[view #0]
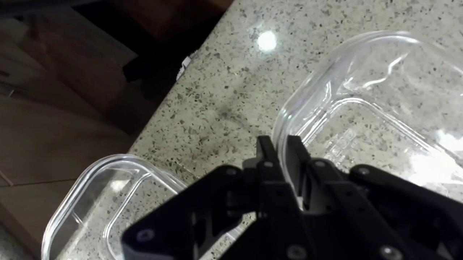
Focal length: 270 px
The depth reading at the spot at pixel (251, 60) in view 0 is 260 millimetres.
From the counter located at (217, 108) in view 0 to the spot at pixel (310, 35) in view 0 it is 113 millimetres.
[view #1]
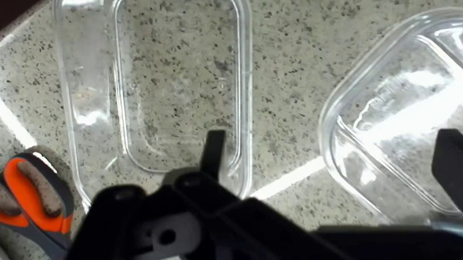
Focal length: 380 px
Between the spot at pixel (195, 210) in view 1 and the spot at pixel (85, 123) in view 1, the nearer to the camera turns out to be the spot at pixel (195, 210) in view 1.
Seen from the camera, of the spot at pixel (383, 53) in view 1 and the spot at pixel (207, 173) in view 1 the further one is the spot at pixel (383, 53) in view 1.
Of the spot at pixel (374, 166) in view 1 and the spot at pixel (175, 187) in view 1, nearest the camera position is the spot at pixel (175, 187) in view 1.
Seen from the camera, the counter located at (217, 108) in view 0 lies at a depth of 261 millimetres.
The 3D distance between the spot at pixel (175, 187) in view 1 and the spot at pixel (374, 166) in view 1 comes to 241 millimetres.
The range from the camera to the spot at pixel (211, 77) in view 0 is 266 millimetres.
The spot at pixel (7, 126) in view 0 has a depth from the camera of 571 millimetres.
